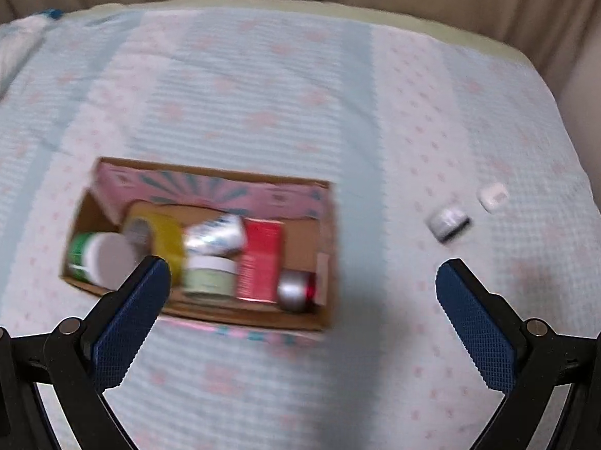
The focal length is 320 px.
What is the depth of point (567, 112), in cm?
67.1
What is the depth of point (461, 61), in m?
0.631
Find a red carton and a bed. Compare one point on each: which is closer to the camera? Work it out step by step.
Red carton: pixel (260, 259), depth ≈ 35.2 cm
Bed: pixel (279, 102), depth ≈ 53.1 cm
Compare the depths: 35.2 < 53.1
Closer: red carton
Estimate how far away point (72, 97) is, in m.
0.527
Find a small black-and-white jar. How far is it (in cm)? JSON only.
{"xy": [447, 222], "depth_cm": 40.1}
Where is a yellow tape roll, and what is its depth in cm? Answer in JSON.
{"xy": [155, 233], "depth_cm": 33.0}
